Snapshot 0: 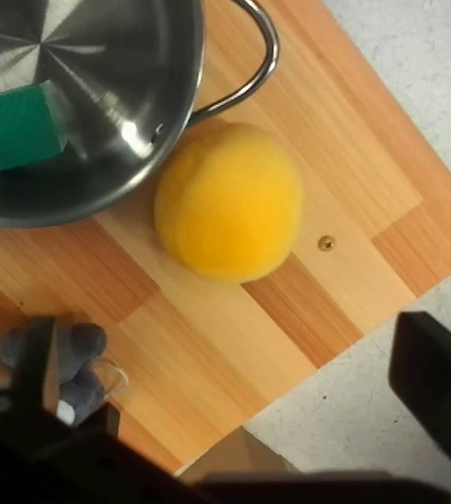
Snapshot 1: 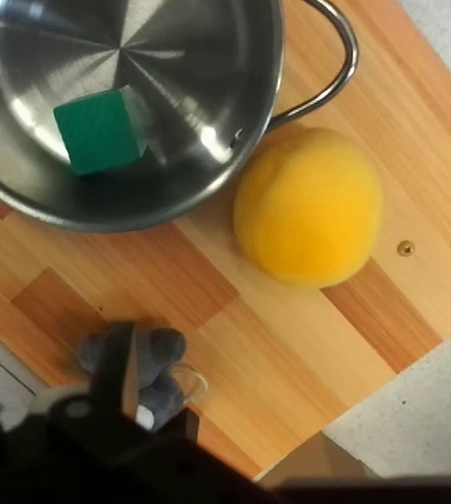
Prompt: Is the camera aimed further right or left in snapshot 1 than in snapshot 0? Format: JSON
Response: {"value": "left"}

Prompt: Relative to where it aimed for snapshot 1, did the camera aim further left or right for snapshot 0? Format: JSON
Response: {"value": "right"}

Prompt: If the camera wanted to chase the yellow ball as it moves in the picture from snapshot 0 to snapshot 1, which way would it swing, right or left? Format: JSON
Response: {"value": "right"}

